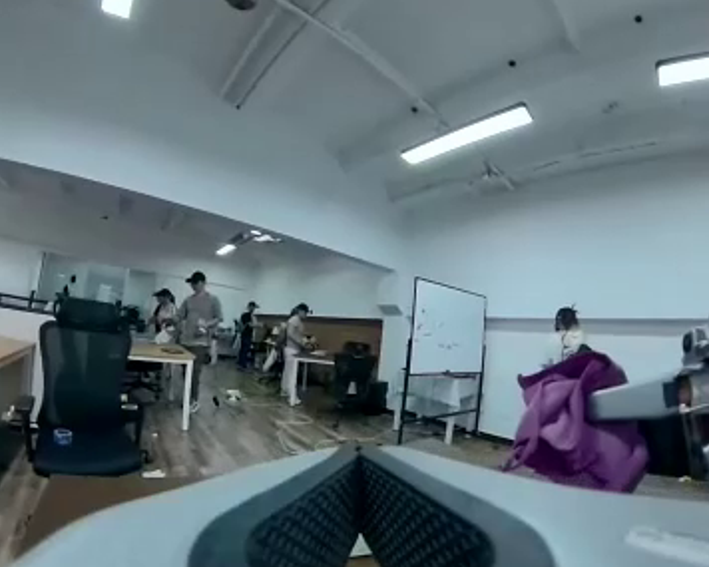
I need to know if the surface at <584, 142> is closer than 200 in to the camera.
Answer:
Yes.
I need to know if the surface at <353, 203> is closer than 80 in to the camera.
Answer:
No.
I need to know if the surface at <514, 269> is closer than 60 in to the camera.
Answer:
No.
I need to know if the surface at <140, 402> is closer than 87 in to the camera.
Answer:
Yes.
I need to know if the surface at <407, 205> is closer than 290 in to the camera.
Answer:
Yes.
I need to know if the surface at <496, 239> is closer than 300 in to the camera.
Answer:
Yes.
